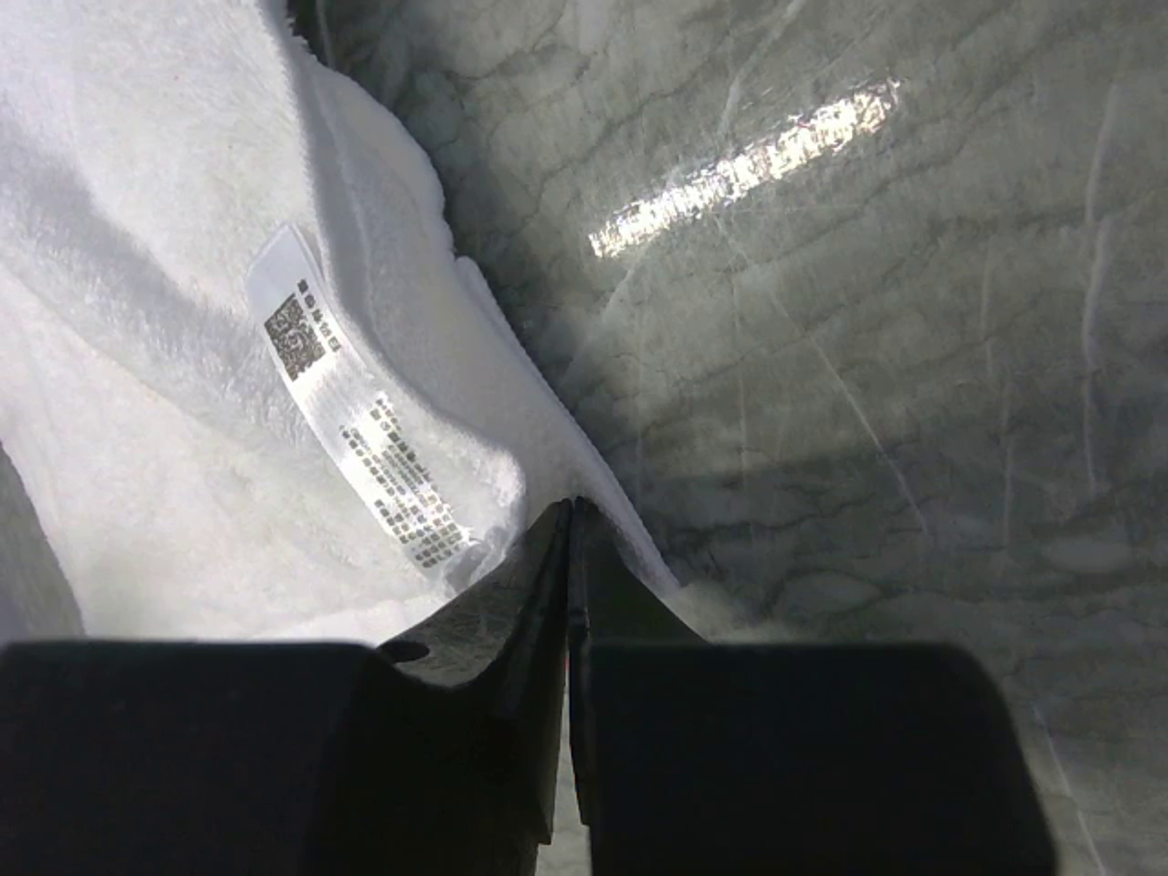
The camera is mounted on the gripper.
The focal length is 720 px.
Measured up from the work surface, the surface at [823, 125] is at 0.0 cm.
